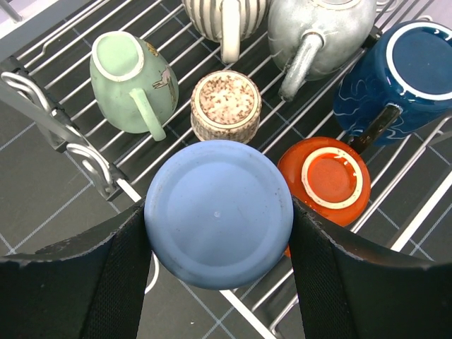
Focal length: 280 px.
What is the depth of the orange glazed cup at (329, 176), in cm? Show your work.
True size ≈ 7.5 cm
Endpoints: (290, 148), (366, 203)
Apparent size = √((366 - 290)² + (203 - 148)²) = 94 px
Distance = focal length · true size / apparent size = 280 · 7.5 / 94 = 22.3 cm
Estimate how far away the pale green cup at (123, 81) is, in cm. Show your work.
True size ≈ 8.2 cm
Endpoints: (89, 69), (177, 100)
Apparent size = √((177 - 89)² + (100 - 69)²) = 93 px
Distance = focal length · true size / apparent size = 280 · 8.2 / 93 = 24.7 cm
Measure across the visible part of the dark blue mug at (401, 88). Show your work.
True size ≈ 8.1 cm
Endpoints: (375, 44), (423, 125)
Apparent size = √((423 - 375)² + (125 - 44)²) = 94 px
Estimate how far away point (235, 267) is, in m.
0.107
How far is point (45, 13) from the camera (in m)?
0.126
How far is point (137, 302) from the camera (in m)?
0.114
